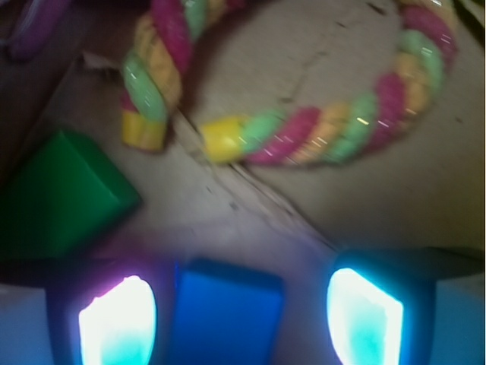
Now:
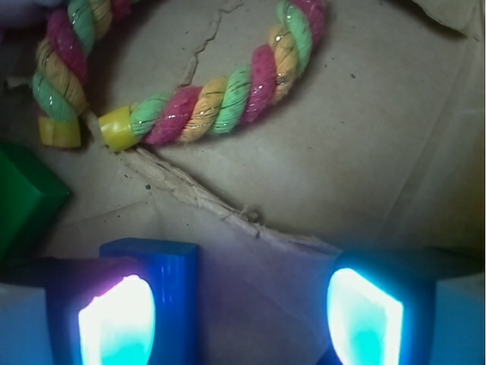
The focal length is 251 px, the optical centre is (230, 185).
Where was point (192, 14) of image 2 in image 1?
[304, 21]
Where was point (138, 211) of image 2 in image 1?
[218, 231]
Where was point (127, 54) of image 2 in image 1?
[225, 52]
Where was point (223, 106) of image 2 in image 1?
[345, 135]
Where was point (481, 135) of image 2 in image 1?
out of view
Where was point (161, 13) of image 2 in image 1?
[270, 13]
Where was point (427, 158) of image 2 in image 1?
out of view
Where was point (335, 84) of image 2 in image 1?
[442, 126]
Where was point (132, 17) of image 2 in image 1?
[236, 11]
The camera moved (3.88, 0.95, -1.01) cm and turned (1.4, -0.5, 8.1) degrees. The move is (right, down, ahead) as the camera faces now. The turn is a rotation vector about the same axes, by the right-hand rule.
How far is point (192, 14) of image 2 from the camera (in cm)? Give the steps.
Match in image 1: (304, 21)
Lens distortion: too large to triangulate
Depth: about 10.9 cm
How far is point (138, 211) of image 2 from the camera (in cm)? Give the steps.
Match in image 1: (218, 231)
Lens distortion: small
Without the rotation = (218, 231) rotated by (-1.4, 0.5, -8.1) degrees = (227, 238)
Shift in x = 227 - 138 = 89 px
Pixels from centre = 227 - 230 = -3 px
Depth = (focal length * move right - pixels from centre * move ahead) / shift = (251 * 3.88 - (-3) * (-1.01)) / 89 = (973.88 - 3.03) / 89 = 970.85 / 89 = 10.9 cm
